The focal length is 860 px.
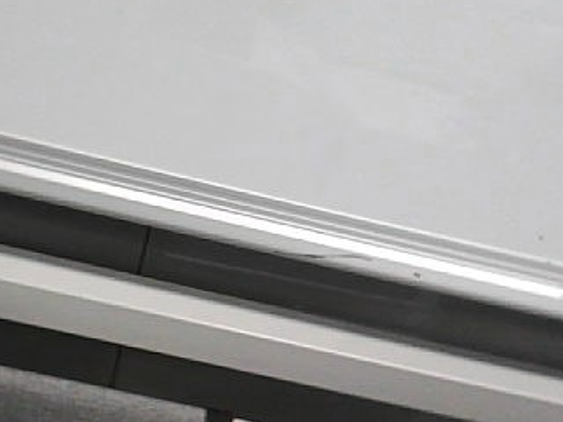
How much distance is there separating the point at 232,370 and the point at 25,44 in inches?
5.81

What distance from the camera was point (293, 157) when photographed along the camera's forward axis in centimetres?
27.6

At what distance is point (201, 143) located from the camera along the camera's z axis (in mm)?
273

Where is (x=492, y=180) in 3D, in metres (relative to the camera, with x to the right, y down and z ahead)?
(0.066, -0.009, 0.283)

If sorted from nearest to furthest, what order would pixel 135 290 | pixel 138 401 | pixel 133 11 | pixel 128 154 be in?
pixel 133 11 < pixel 128 154 < pixel 135 290 < pixel 138 401

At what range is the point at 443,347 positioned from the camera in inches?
12.93

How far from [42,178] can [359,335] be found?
0.427ft

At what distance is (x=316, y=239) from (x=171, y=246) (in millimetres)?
50

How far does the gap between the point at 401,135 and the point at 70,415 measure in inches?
6.78

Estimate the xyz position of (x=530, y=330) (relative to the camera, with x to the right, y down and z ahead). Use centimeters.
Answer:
(8.8, 4.3, 31.9)

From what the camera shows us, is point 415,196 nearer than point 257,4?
No

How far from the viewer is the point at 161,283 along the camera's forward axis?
0.311m

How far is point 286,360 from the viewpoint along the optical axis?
1.037 feet

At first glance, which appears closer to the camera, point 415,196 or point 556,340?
point 415,196

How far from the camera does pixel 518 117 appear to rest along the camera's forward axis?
0.889 ft

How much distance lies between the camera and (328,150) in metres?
0.276

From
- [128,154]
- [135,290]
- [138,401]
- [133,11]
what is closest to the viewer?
[133,11]

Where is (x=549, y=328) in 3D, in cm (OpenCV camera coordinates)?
(9.4, 4.2, 31.7)

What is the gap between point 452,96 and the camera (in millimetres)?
267

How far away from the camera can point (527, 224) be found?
0.292 m

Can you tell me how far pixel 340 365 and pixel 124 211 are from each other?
3.92 inches

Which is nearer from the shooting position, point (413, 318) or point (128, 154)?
point (128, 154)

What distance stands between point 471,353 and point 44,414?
168 millimetres
